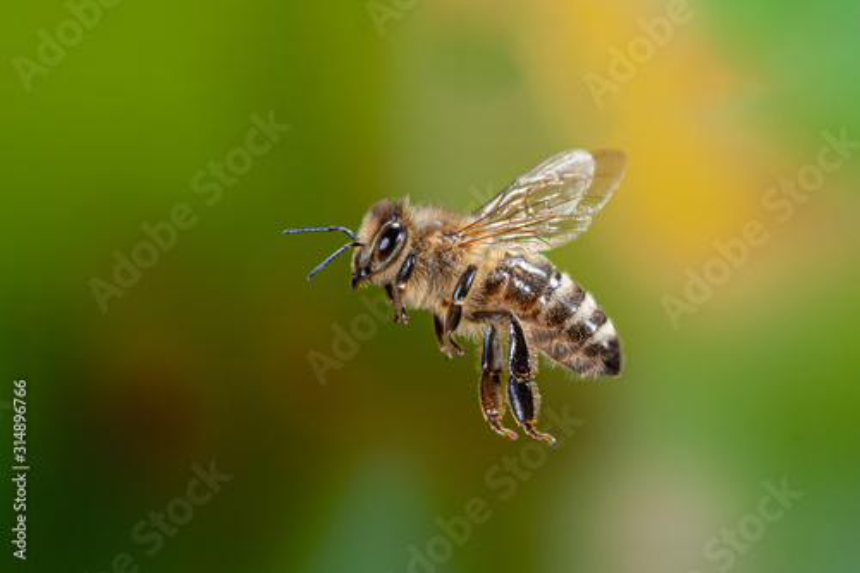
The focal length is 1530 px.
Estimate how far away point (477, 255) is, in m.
0.07
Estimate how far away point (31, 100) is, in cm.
8.9
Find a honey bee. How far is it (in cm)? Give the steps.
Position in the image: (497, 277)
Opposite edges: (288, 229), (614, 329)
Size in pixels = sqrt((614 - 288)^2 + (329 - 229)^2) = 341 px
True size ≈ 1.5 cm
Depth = focal length * true size / size in pixels = 1530 * 1.5 / 341 = 6.7 cm
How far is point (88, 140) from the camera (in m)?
0.09
